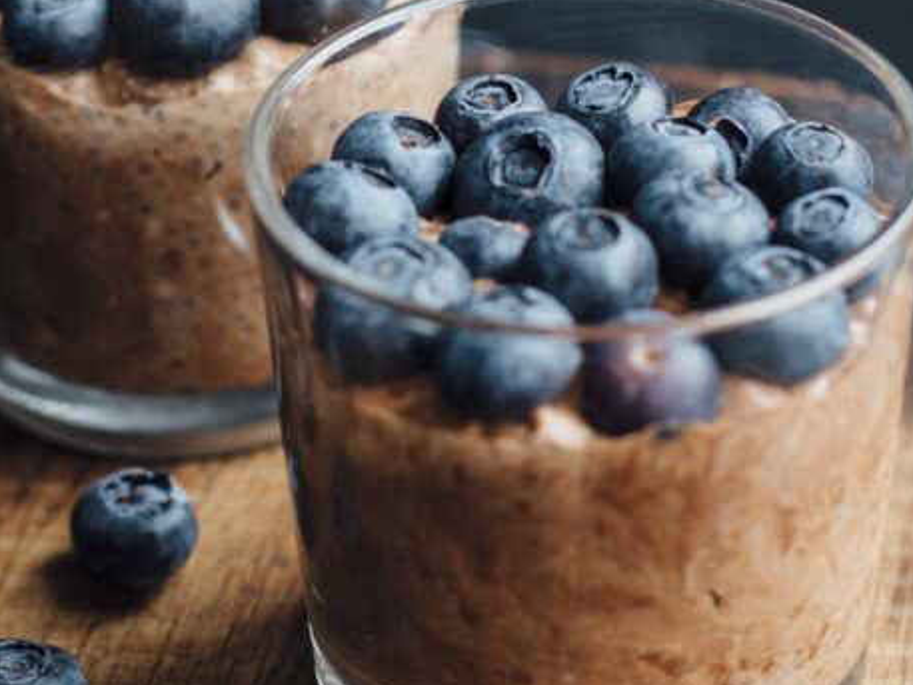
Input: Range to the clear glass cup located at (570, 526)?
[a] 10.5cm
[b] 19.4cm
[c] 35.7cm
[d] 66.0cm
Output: [c] 35.7cm
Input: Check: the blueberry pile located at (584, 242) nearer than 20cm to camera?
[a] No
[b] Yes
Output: [a] No
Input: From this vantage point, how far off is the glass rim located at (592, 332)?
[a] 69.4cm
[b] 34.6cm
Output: [b] 34.6cm
